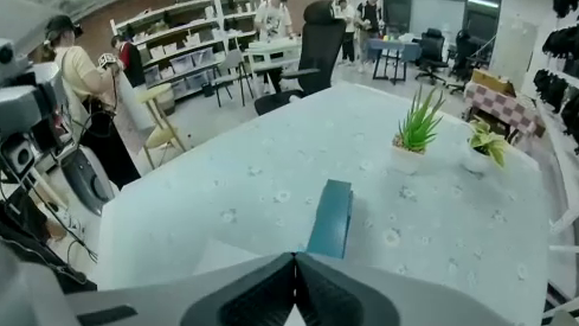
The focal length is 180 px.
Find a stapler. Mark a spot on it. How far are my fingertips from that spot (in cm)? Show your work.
Where the fingertips would meet: at (281, 248), depth ~ 10.7 cm
Stapler: at (329, 217), depth ~ 16.5 cm
Forward = object depth - fingertip depth = 16.5 - 10.7 = 5.8 cm
Right of the fingertips ~ 4.3 cm
Down from the fingertips ~ -0.2 cm
Total distance = sqrt(forward**2 + right**2 + down**2) = sqrt(5.8**2 + 4.3**2 + (-0.2)**2) = 7.2 cm
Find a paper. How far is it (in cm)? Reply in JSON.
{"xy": [216, 255], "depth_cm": 19.2}
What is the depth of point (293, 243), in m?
0.20
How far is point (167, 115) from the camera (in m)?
2.87
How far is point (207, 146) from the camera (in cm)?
38.0
